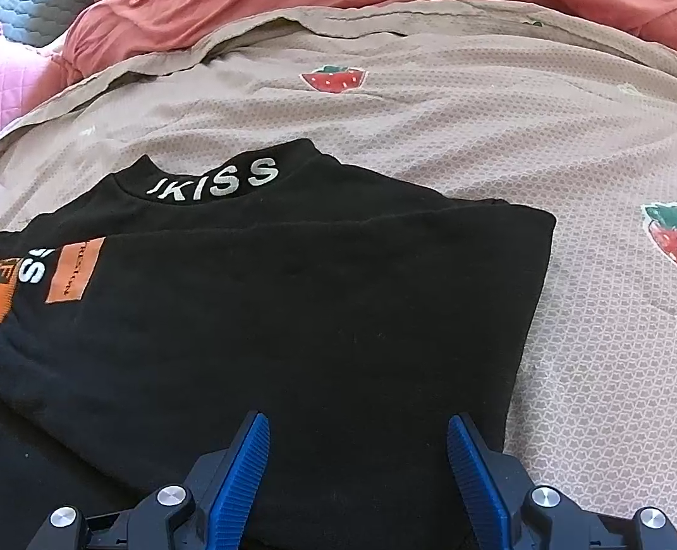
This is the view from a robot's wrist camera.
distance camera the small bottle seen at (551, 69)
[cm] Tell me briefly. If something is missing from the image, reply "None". None
Where in the image do you see a beige bed sheet, and how far from the camera (in cm)? If something is missing from the image, reply "None". (645, 351), 12.5 cm
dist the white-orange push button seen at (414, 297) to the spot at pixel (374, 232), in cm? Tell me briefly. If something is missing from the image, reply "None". None
